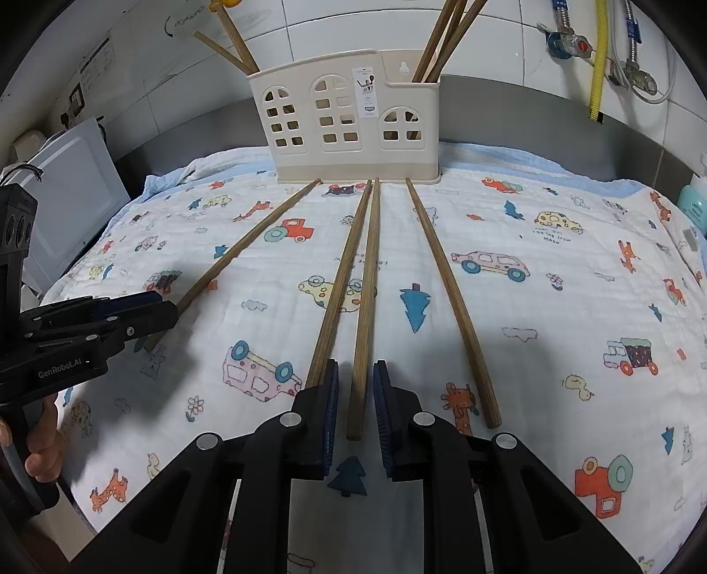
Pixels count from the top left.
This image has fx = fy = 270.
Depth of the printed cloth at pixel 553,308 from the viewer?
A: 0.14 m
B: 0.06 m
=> A: 0.14 m
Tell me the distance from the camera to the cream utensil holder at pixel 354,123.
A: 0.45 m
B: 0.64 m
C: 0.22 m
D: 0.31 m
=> C: 0.22 m
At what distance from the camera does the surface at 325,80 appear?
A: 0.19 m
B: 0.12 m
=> A: 0.19 m
